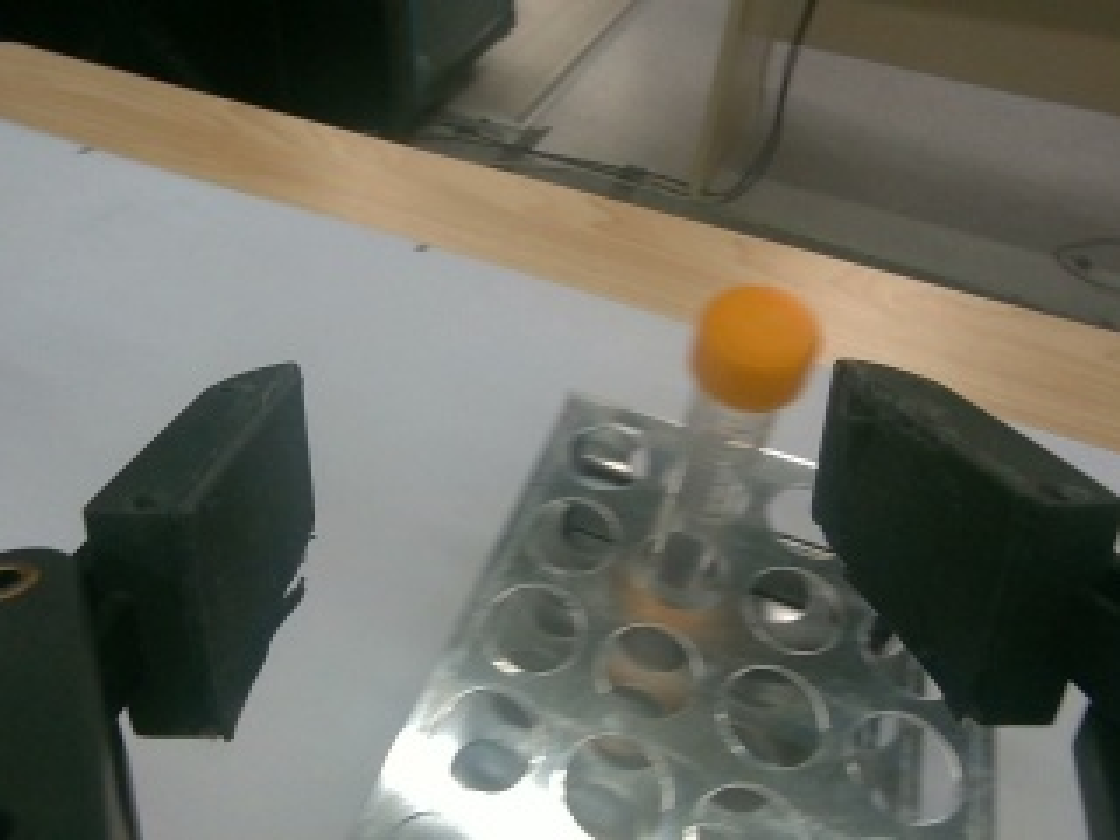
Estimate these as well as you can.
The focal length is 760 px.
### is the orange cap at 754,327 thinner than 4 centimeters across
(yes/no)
Yes

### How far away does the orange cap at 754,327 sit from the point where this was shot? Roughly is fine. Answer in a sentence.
Its depth is about 13 centimeters.

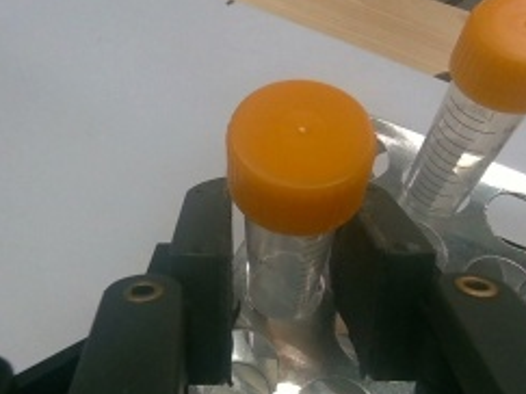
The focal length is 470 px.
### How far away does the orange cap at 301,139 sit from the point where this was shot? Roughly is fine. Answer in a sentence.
Its depth is about 5 centimeters.

